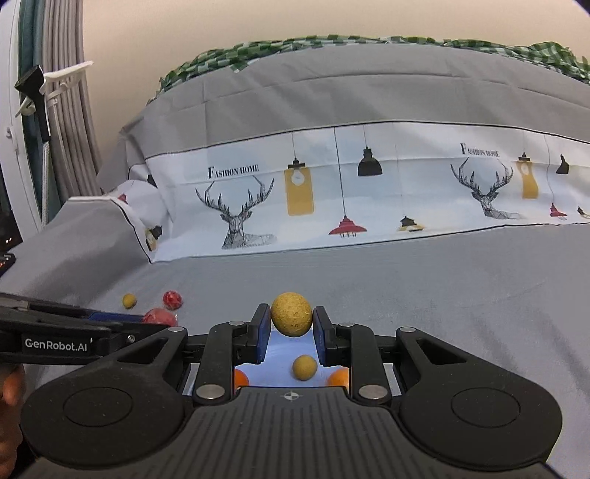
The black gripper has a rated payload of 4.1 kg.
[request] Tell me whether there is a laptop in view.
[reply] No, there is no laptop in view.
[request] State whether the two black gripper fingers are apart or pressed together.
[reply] The two black gripper fingers are apart.
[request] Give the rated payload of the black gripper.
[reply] 4.1 kg
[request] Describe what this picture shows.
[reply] A black robotic gripper is in front of a plate of round yellow and orange items on a grey surface, with a white band printed with deer and hanging lamps behind.
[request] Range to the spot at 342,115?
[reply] 57.5cm.
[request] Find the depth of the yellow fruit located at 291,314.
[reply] Maybe 13.9cm.
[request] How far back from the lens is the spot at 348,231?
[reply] Its depth is about 57.9cm.
